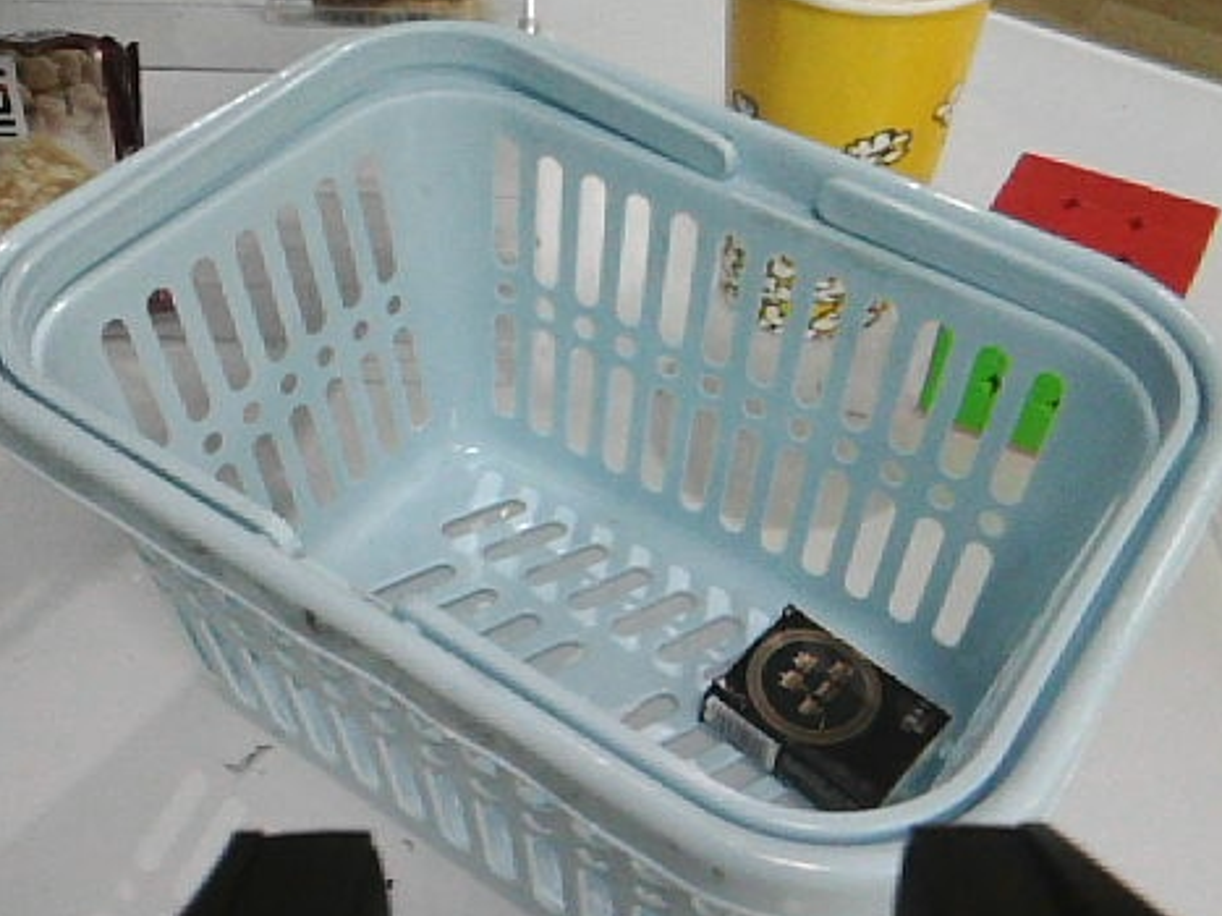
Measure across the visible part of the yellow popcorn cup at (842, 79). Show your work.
Real span ≈ 9.7 cm
Edge pixels: (728, 79), (964, 79)
Apparent span = 964 − 728 = 236 px
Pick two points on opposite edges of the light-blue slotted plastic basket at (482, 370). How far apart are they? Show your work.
Real span ≈ 25.6 cm
Edge pixels: (350, 780), (781, 133)
Apparent span = √((781 − 350)² + (780 − 133)²) = 777 px
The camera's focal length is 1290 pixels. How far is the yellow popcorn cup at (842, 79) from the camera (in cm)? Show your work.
Depth = focal length × real span ÷ apparent span = 1290 × 9.7 ÷ 236 = 53.0 cm
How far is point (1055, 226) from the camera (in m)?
0.546
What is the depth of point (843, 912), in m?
0.256
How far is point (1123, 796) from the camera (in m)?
0.477
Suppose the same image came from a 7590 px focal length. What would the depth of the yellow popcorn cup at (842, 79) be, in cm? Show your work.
Depth = focal length × real span ÷ apparent span = 7590 × 9.7 ÷ 236 = 312.0 cm
